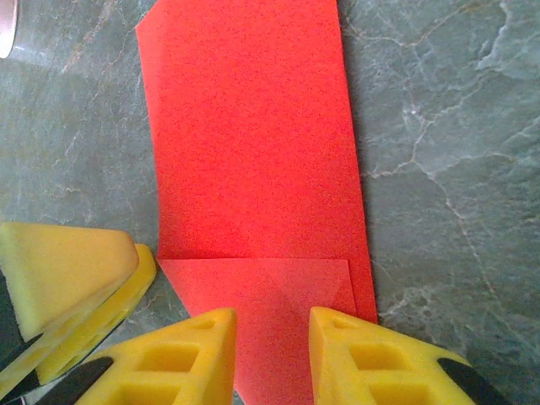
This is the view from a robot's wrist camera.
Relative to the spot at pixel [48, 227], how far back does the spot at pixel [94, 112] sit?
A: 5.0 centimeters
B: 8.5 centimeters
B

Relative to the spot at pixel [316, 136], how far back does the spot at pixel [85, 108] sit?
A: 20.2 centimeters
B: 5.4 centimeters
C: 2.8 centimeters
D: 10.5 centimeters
D

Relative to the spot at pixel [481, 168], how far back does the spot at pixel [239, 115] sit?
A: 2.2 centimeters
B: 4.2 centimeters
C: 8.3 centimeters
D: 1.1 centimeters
B

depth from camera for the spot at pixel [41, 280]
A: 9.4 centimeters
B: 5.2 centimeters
A

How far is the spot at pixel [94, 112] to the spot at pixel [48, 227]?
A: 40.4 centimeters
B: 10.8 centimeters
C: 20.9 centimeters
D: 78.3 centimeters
B

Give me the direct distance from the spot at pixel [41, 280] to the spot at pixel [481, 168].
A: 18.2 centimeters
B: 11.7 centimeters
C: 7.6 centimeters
B

